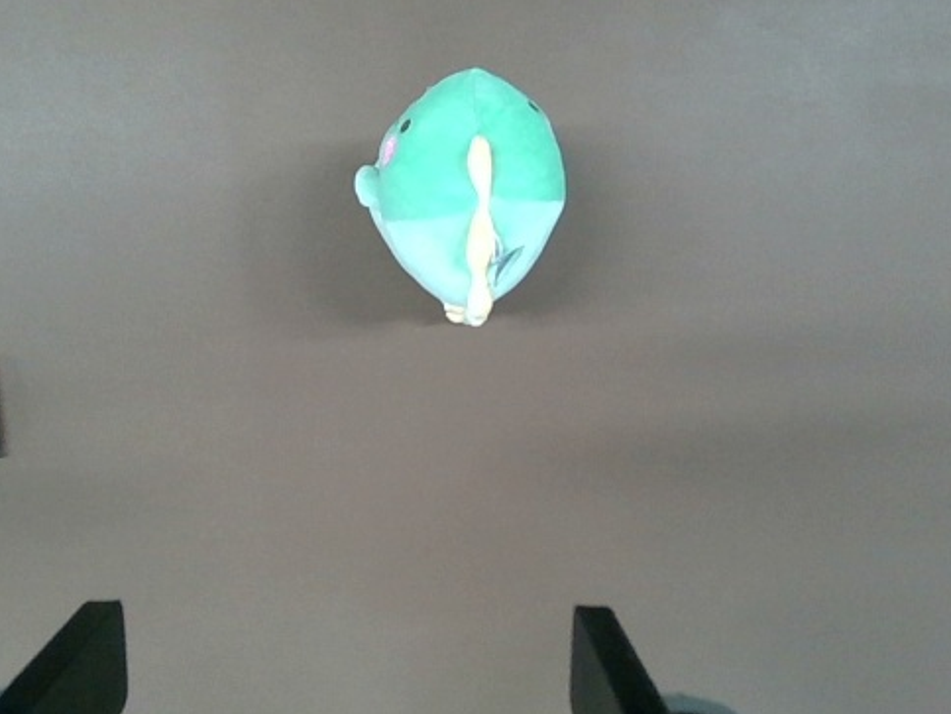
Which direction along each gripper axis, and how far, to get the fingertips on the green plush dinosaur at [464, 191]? 1.7 in right, 4.4 in up and 9.3 in forward
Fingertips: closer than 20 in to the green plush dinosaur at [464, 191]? yes
